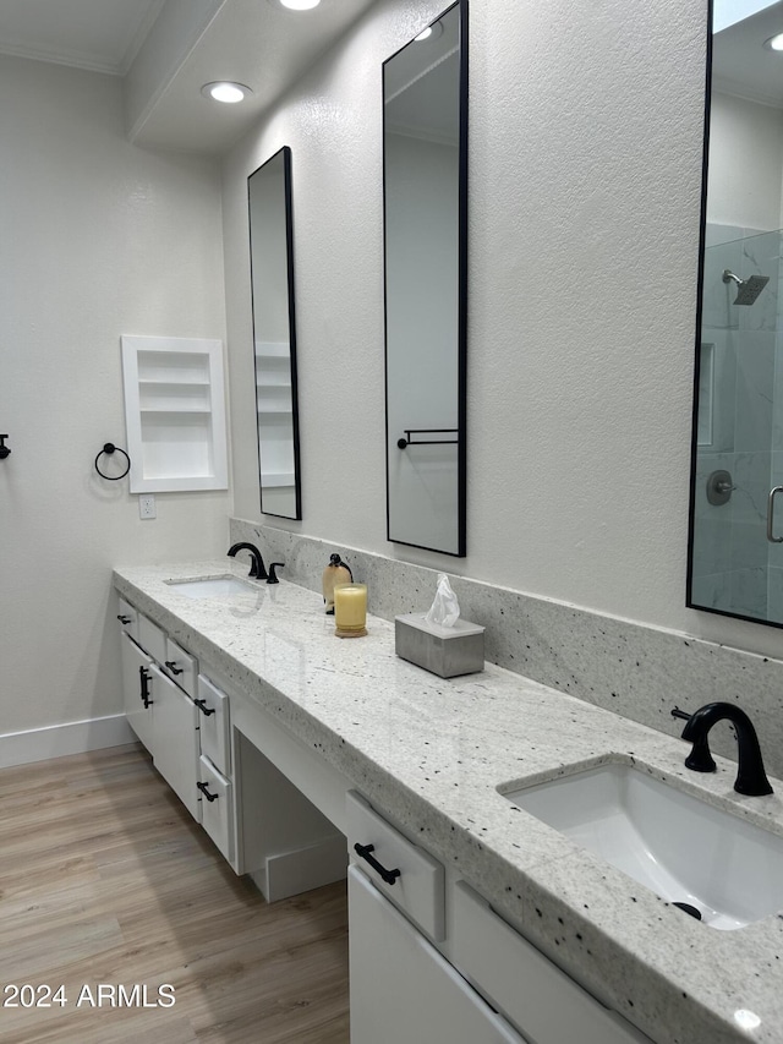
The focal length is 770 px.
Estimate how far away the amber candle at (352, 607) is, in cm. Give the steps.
Edge pixels: (350, 584), (350, 637)
True size ≈ 14.3 cm
Apparent size = 637 − 584 = 53 px
Depth = focal length × true size ÷ apparent size = 770 × 14.3 ÷ 53 = 207.8 cm
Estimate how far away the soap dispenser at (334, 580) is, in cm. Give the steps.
Edge pixels: (346, 563), (325, 613)
True size ≈ 16.4 cm
Apparent size = √((346 − 325)² + (613 − 563)²) = 54 px
Depth = focal length × true size ÷ apparent size = 770 × 16.4 ÷ 54 = 233.9 cm
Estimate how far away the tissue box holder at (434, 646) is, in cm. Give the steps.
Edge pixels: (394, 646), (484, 646)
True size ≈ 19.8 cm
Apparent size = 484 − 394 = 90 px
Depth = focal length × true size ÷ apparent size = 770 × 19.8 ÷ 90 = 169.4 cm
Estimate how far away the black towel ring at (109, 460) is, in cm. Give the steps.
Edge pixels: (111, 442), (111, 482)
True size ≈ 16.9 cm
Apparent size = 482 − 442 = 40 px
Depth = focal length × true size ÷ apparent size = 770 × 16.9 ÷ 40 = 325.3 cm
